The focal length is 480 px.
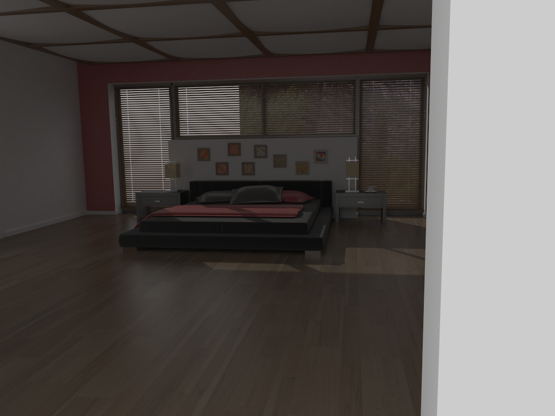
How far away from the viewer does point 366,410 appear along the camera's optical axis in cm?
205

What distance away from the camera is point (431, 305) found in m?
0.98

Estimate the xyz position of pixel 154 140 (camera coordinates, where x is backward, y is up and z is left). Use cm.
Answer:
(-780, 109, 200)

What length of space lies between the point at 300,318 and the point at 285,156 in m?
4.34

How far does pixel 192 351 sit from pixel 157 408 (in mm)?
574

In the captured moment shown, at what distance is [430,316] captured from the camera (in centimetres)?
99

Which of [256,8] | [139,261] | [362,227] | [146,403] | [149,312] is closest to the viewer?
[146,403]

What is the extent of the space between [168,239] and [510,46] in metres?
4.57

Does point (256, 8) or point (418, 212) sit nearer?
point (256, 8)

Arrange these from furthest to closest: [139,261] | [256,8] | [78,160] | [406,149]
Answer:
[78,160], [406,149], [139,261], [256,8]

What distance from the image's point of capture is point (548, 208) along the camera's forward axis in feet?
2.73

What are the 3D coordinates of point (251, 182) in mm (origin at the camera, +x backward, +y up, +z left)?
(-7160, 375, 384)

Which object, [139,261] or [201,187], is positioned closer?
[139,261]

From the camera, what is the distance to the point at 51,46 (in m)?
6.07

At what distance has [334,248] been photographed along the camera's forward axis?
16.9 ft

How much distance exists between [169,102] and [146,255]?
11.4 ft

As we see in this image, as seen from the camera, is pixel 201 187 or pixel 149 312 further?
pixel 201 187

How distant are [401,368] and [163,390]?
46.4 inches

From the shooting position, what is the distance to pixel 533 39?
799 mm

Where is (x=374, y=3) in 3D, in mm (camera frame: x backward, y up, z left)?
(-4308, 1834, -867)

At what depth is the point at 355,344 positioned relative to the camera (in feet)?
8.91

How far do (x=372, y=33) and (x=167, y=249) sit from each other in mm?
3376

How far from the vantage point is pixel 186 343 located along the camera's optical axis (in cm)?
277
